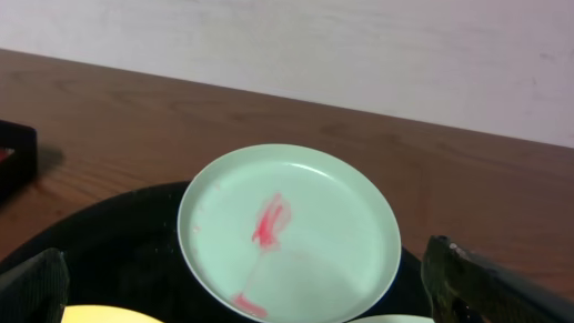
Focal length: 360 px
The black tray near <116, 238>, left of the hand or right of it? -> Left.
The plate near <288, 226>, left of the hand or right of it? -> Right.
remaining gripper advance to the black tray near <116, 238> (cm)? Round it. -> ~17 cm.
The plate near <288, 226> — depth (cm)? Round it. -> ~32 cm.
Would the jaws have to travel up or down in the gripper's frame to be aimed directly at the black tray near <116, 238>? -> Down.
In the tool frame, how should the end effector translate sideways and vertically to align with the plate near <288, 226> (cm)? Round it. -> Right 5 cm and down 13 cm.
